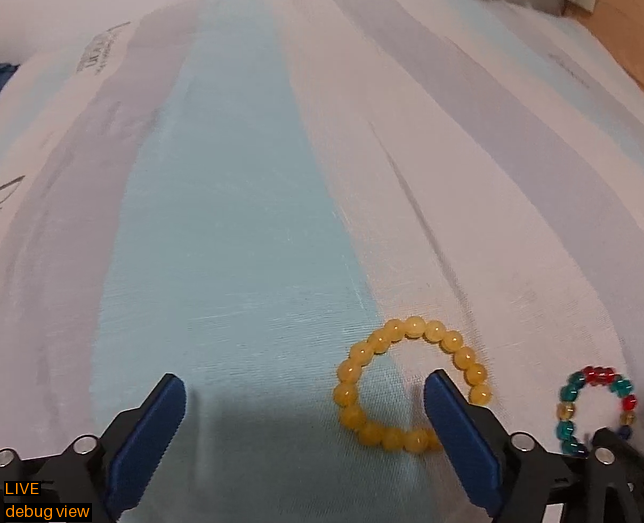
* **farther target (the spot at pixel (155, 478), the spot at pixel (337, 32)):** The spot at pixel (337, 32)
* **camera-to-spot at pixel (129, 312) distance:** 154mm
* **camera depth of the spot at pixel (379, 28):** 456mm
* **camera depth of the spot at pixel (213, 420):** 123mm
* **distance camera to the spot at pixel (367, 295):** 160mm
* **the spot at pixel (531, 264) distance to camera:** 172mm
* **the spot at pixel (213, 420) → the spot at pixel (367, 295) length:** 93mm
